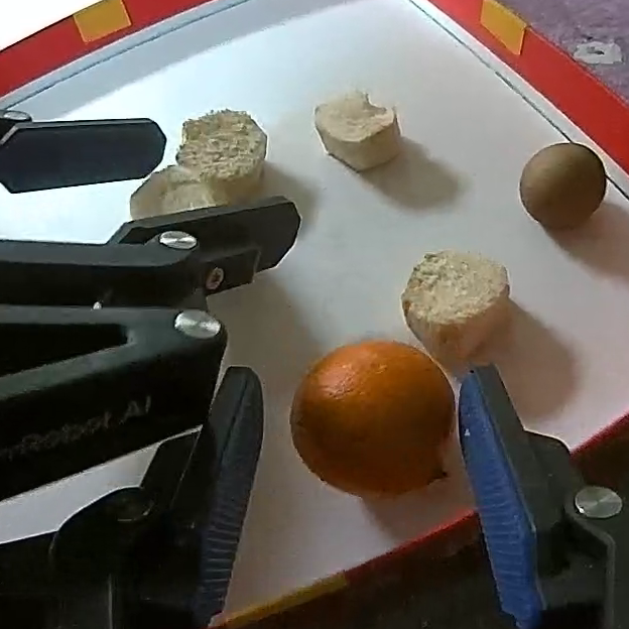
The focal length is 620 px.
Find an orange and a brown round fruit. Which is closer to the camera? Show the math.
Orange: pixel (370, 420), depth ≈ 9.9 cm
Brown round fruit: pixel (559, 183), depth ≈ 16.3 cm
Comparison: 9.9 < 16.3
Closer: orange
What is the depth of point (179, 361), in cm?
8.5
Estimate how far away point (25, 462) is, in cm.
6.8
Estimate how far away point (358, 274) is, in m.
0.173
